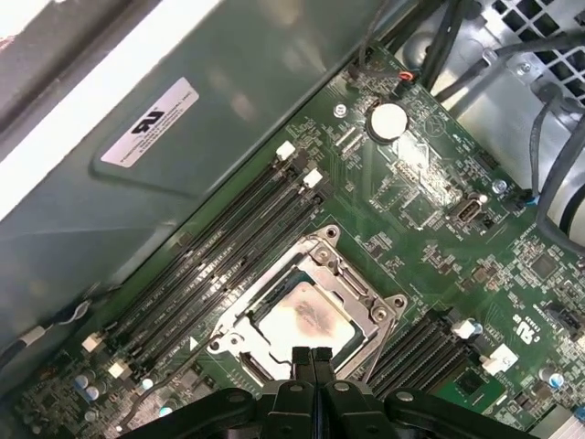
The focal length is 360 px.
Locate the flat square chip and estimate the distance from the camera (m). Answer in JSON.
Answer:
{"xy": [305, 321], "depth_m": 0.201}

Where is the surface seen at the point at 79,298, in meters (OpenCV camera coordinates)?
(-0.111, 0.040, 0.190)

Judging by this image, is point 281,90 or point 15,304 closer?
point 15,304

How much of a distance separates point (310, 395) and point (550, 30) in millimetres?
221

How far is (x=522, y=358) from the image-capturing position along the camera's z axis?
0.208 m

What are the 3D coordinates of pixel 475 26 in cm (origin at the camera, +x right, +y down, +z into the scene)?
(11.5, -12.2, 22.2)

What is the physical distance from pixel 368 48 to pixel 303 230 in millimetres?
107

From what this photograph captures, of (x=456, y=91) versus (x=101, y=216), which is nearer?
(x=101, y=216)

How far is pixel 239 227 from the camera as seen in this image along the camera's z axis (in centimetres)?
20.7

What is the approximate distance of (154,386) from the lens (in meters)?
0.210

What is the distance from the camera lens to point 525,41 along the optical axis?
0.685ft

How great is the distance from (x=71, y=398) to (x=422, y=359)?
20.6 centimetres

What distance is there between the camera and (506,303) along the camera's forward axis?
0.208 metres

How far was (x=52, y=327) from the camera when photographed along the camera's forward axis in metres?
0.179

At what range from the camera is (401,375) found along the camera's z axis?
0.206 metres

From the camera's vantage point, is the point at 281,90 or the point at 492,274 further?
the point at 492,274

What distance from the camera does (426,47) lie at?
8.56 inches

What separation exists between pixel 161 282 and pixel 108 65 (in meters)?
0.166
